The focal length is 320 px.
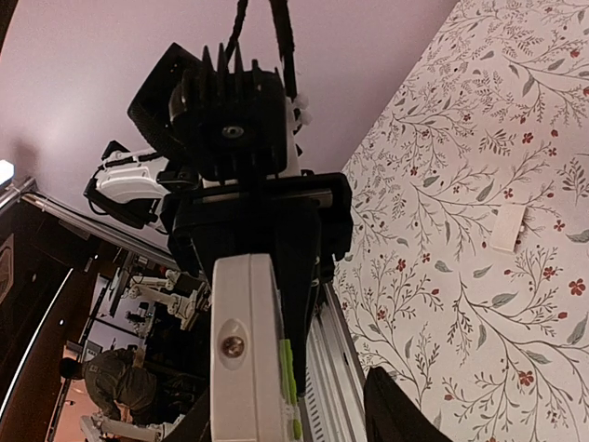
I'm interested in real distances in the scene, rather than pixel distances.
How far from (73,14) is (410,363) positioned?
918mm

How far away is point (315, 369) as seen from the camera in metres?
0.50

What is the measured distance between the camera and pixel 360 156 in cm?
68.6

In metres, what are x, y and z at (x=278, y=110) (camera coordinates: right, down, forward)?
(-0.005, -0.034, 0.094)

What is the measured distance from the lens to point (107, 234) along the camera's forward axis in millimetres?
773

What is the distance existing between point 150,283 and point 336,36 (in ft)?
4.11

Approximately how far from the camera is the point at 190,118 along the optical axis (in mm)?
89

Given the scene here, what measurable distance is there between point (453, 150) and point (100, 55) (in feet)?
2.43

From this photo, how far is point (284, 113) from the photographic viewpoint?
9.6cm

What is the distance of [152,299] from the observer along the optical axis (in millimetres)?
1370

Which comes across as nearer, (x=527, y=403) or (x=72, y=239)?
(x=527, y=403)

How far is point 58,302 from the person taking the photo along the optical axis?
11.957ft

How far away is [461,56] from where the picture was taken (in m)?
0.48

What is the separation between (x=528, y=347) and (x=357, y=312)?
0.918 ft

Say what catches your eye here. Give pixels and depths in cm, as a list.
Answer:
- remote (244, 353): 6.4 cm

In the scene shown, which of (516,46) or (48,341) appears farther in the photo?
(48,341)

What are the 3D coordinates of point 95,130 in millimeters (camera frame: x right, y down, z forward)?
(-482, -218, 645)
